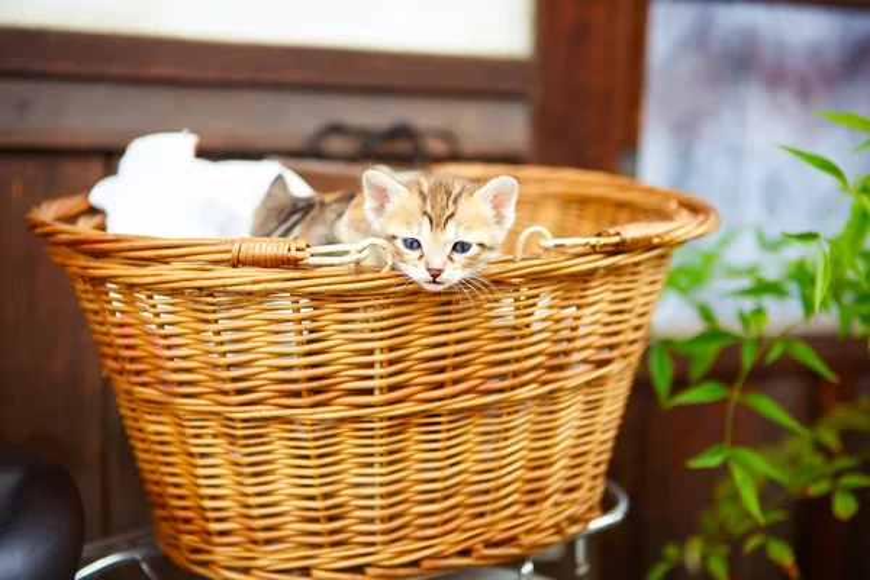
how big is the woven basket rim lengthwise
Tell me briefly. Best guess, 36.1 cm.
What's nearer the camera in this picture, the woven basket rim or the green plant leaf at (773, 412)? Tell me briefly. The woven basket rim.
What is the longest measurement of the green plant leaf at (773, 412)? Tell me briefly. close to 5.2 cm
how far is the green plant leaf at (773, 412) from the white cloth in basket at (184, 190) in real life
Answer in a sentence. The distance is about 40.1 cm.
